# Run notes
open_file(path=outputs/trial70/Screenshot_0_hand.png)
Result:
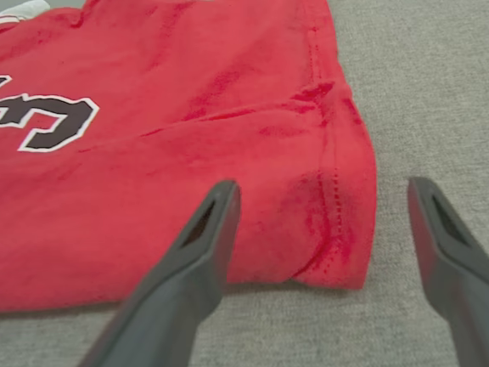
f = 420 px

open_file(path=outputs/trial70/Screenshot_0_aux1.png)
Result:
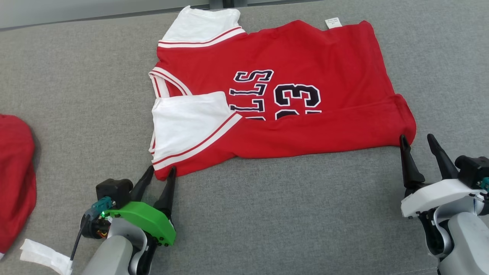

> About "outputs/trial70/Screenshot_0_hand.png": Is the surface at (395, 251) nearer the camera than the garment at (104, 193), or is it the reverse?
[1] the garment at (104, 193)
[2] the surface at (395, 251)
2
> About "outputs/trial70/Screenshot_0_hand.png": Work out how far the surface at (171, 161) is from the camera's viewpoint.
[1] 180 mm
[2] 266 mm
1
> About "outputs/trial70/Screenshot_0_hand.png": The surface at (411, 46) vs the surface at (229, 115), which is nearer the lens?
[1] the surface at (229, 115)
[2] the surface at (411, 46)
1
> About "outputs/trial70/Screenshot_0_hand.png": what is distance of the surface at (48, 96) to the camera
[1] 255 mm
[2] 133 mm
1
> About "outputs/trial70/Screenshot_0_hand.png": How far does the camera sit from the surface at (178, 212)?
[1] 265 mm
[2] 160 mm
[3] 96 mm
2
